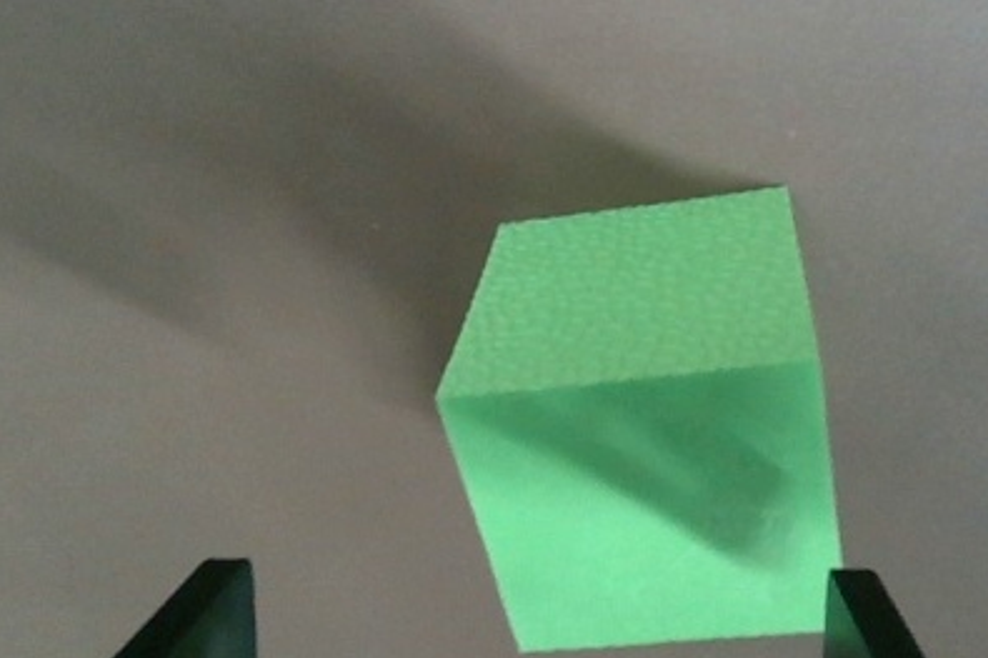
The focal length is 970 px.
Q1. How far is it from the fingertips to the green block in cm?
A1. around 5.1 cm

